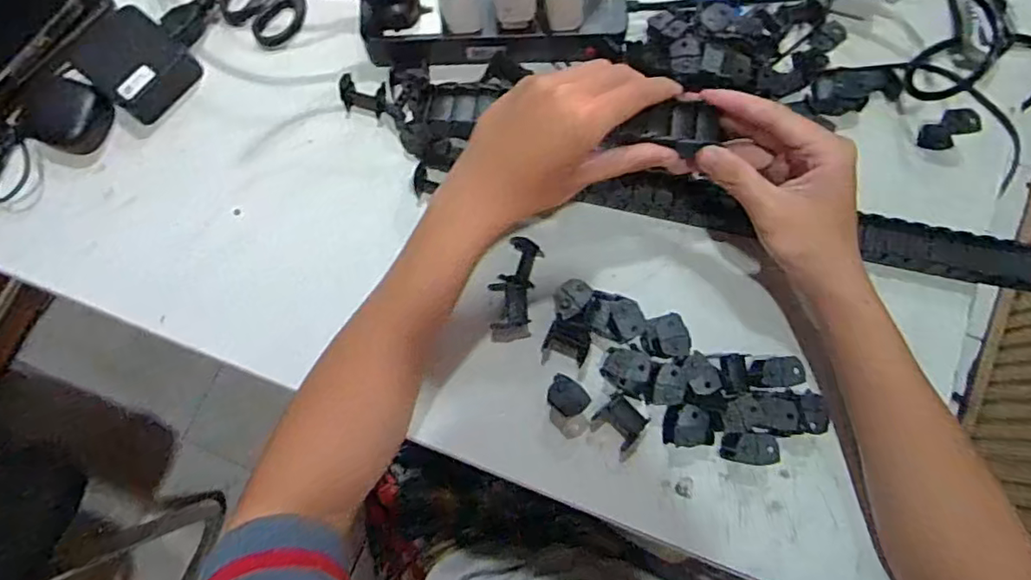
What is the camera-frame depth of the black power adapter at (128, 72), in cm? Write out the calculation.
Edge pixels: (92, 26), (180, 99)
Real span across the line of sight ≈ 8.5 cm
Apparent span = √((180 - 92)² + (99 - 26)²) = 114 px
Focal length ≈ 590 px
Distance = focal length × real span / apparent span = 590 × 8.5 / 114 = 44.0 cm
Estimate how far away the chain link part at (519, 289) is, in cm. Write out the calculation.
Edge pixels: (521, 236), (504, 342)
Real span across the line of sight ≈ 7.5 cm
Apparent span = √((521 - 504)² + (342 - 236)²) = 107 px
Distance = focal length × real span / apparent span = 590 × 7.5 / 107 = 41.4 cm
